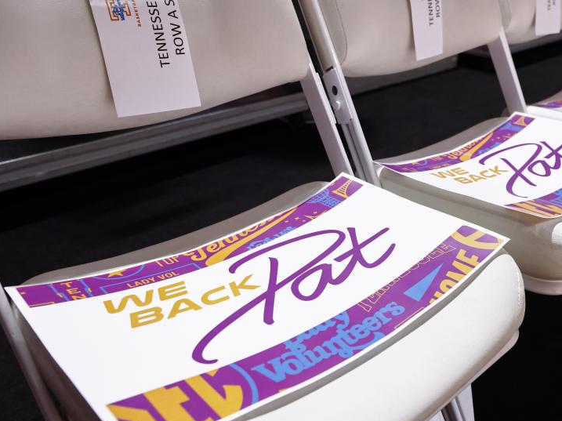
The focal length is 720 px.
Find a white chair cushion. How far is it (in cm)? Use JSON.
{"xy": [556, 234], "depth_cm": 79.5}
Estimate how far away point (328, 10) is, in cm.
93.4
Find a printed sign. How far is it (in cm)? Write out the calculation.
Pixel: (253, 309)
Edges: (65, 372), (504, 238)
Span in pixels = √((504 - 65)² + (372 - 238)²) = 459 px
Real span ≈ 42.6 cm
Distance from the camera = focal length · real span / span in pixels = 720 · 42.6 / 459 = 66.8 cm
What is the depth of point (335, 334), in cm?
63.5
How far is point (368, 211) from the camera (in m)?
0.803
